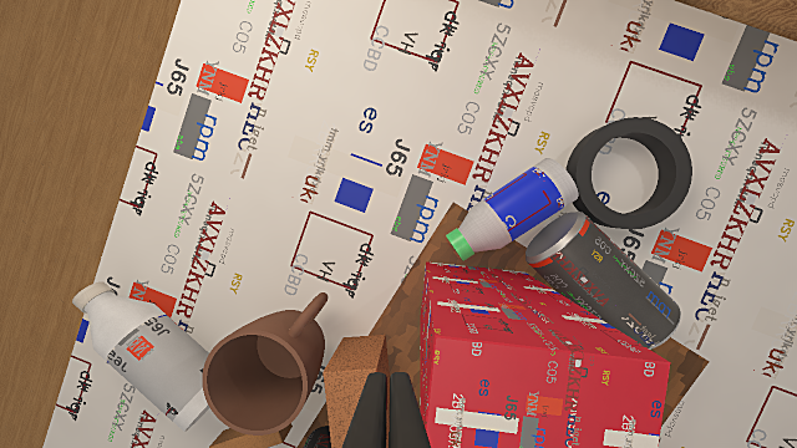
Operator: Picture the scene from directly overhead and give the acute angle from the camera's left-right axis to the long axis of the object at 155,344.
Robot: roughly 41 deg
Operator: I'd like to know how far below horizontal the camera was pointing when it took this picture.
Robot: roughly 85 deg
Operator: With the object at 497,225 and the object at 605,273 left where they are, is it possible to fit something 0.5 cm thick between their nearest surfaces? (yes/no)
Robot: yes
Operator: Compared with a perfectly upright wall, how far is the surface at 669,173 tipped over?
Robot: roughly 1 deg
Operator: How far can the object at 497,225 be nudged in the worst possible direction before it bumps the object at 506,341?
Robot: roughly 0.8 cm
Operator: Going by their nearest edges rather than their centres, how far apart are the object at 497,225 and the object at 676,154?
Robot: roughly 0.7 cm
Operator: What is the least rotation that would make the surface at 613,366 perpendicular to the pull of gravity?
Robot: roughly 0 deg
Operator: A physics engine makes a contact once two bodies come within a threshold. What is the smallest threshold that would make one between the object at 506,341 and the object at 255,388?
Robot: roughly 9.0 cm
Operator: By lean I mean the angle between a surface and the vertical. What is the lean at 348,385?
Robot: roughly 90 deg
